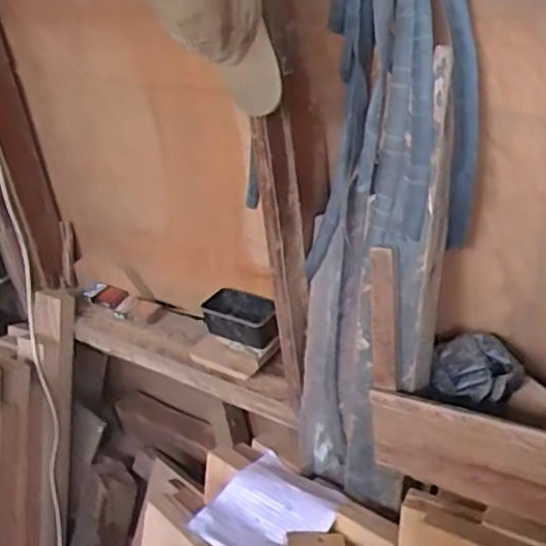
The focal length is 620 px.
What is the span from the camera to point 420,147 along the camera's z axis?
73.2cm

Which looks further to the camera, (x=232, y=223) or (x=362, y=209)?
(x=232, y=223)

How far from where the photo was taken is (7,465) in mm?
1218

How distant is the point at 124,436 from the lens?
4.747 ft

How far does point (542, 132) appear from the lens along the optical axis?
0.71m

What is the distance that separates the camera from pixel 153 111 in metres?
1.05

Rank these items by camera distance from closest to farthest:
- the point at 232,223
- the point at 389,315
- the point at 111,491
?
the point at 389,315, the point at 232,223, the point at 111,491

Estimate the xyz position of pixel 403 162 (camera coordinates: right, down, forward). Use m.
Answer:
(0.159, -0.135, 0.746)

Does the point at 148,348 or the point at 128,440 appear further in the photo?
the point at 128,440

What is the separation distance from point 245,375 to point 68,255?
0.52 metres

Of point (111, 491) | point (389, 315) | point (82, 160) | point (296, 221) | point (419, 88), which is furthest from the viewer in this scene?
point (111, 491)

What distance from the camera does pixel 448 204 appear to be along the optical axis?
0.77m

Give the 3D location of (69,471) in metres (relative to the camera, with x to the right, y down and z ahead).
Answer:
(-0.429, 0.420, 1.365)

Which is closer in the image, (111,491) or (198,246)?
(198,246)

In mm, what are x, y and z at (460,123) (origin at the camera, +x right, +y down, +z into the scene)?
(224, -178, 726)

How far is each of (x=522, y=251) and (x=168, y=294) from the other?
728mm

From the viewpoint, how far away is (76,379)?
1428 mm

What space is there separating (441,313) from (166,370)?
539mm

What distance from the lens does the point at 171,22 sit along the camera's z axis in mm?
644

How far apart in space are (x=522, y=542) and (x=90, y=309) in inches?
35.88

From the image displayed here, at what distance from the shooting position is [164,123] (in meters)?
1.06

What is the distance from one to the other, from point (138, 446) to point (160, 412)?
10.8 centimetres

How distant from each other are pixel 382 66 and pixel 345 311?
34.0 centimetres
